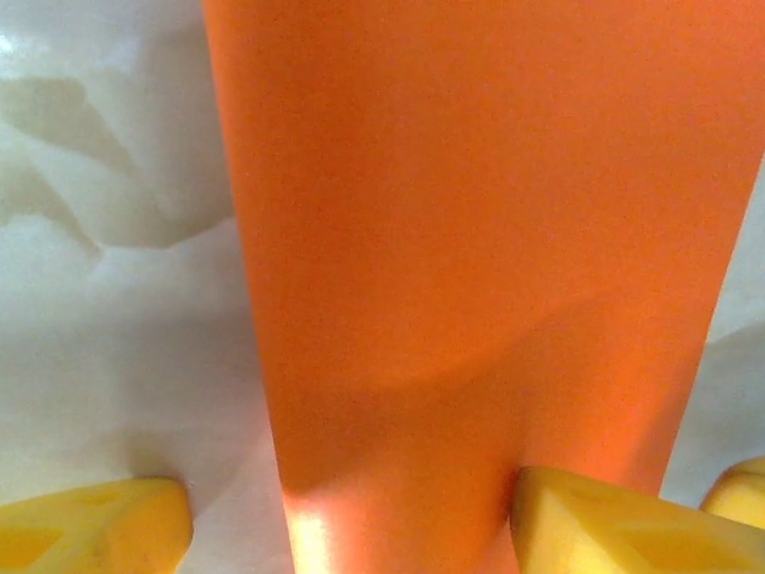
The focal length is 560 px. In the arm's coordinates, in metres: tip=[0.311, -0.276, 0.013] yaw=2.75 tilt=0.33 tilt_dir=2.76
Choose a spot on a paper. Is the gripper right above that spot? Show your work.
Paper: pixel (459, 227)
Where the gripper would land: (341, 491)
Gap right in the image ≈ 0.016 m
Gap up in the image ≈ 0.045 m
Image right, in the arm's axes = (cos(yaw), sin(yaw)) = (cos(2.75), sin(2.75)) = (-0.924, 0.382)
Image up, in the arm's axes = (-sin(yaw), cos(yaw)) = (-0.382, -0.924)
Move = gap right × image right + gap up × image up = 0.016 × (-0.924, 0.382) + 0.045 × (-0.382, -0.924) = (-0.032, -0.035) m
New position = tip + move = (0.311, -0.276) + (-0.032, -0.035) = (0.279, -0.311) m
Length of the move = √((-0.032)² + (-0.035)²) = 0.047 m
Lined up (within 0.02 m)? 0.047 ≥ 0.02, so no
